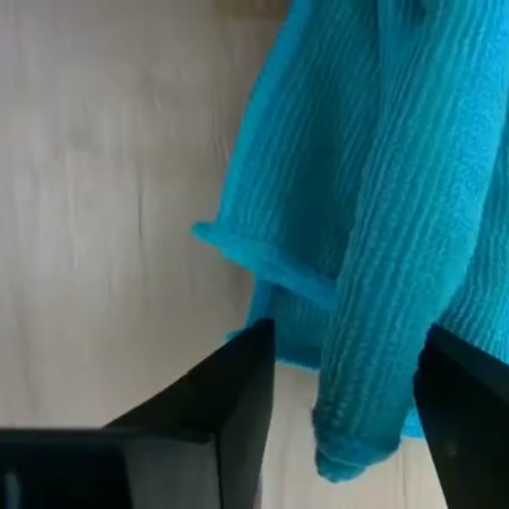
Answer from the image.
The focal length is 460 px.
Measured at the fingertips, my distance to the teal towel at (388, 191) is 4.0 cm.
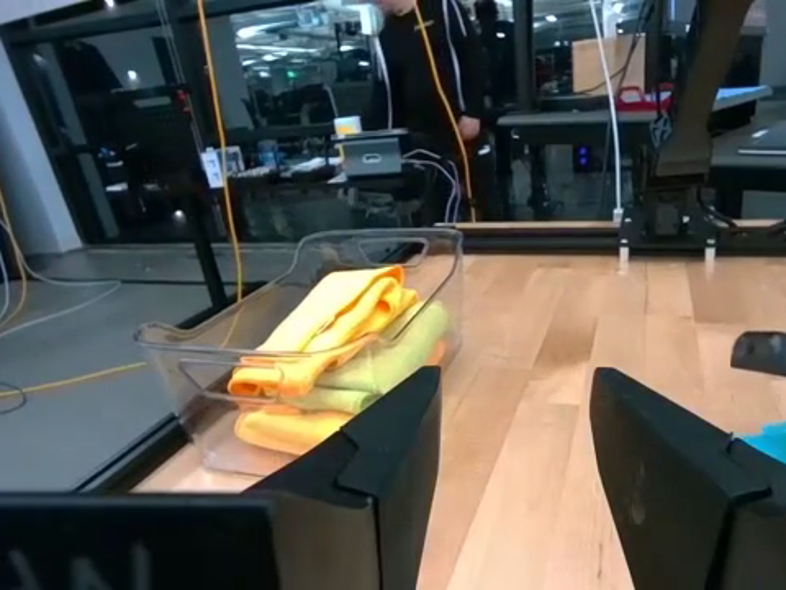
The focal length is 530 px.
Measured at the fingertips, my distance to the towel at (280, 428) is 31.1 cm.
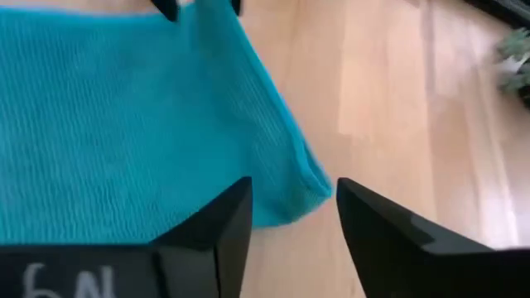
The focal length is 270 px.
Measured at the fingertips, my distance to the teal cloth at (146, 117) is 9.6 cm.
